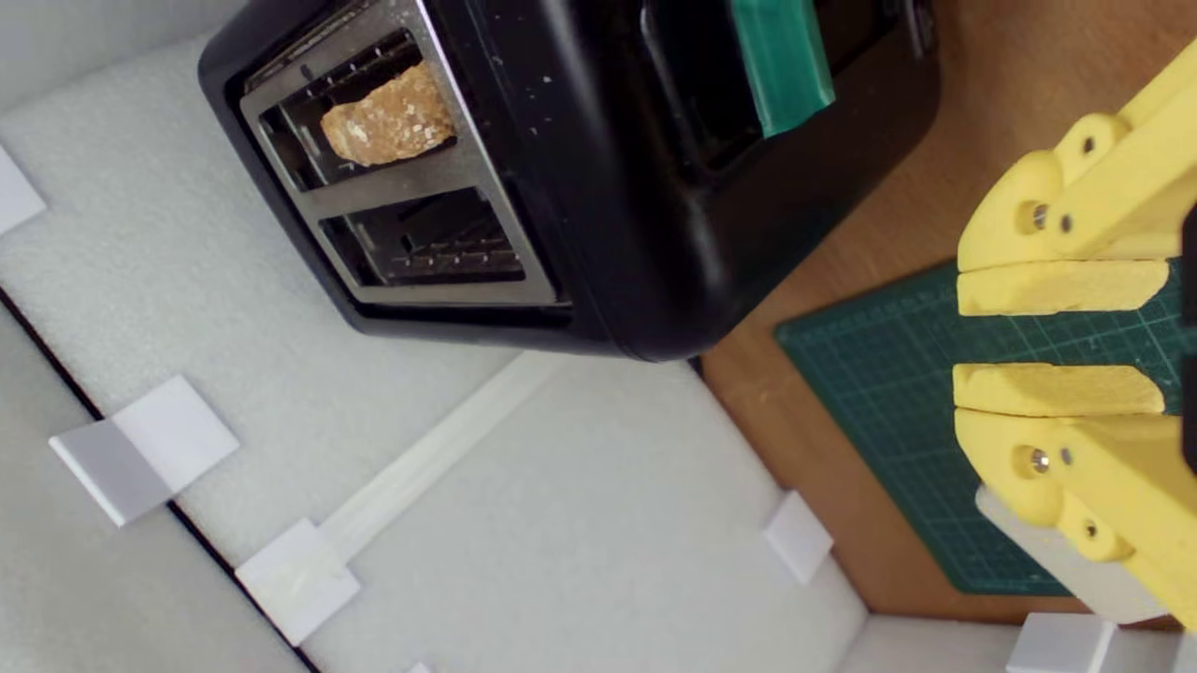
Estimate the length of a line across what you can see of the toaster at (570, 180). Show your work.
Actual size ≈ 41.8 cm
Edges: (252, 180), (880, 180)
Apparent size = 880 − 252 = 628 px
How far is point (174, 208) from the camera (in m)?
0.57
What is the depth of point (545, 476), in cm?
66.6
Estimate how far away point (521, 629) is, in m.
0.62
